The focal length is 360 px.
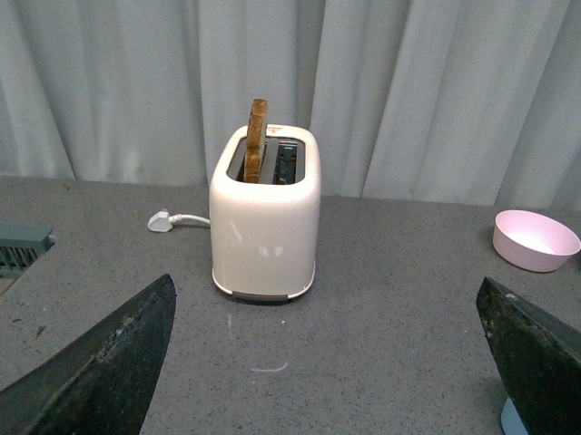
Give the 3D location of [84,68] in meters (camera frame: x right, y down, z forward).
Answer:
(-0.350, -0.264, 0.612)

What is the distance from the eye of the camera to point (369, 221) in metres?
0.643

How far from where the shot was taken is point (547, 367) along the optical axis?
0.075 metres

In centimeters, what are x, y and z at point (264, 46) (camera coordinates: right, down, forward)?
(-4.0, -27.7, 56.4)

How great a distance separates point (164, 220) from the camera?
0.575 metres

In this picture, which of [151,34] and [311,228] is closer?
[311,228]

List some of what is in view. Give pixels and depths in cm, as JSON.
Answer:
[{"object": "plug", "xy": [160, 220], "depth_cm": 57.4}]

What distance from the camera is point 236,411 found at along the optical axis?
1.142 ft

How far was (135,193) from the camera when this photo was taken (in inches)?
26.85

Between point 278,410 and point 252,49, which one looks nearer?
point 278,410

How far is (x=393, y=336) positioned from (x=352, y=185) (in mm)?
347

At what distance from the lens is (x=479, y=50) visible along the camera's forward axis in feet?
1.835

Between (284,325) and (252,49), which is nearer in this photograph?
(284,325)

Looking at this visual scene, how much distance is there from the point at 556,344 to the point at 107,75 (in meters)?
0.716

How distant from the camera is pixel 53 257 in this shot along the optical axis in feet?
1.698

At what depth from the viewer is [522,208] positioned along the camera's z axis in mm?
710

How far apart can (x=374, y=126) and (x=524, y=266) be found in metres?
0.331

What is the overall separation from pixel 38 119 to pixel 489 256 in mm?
809
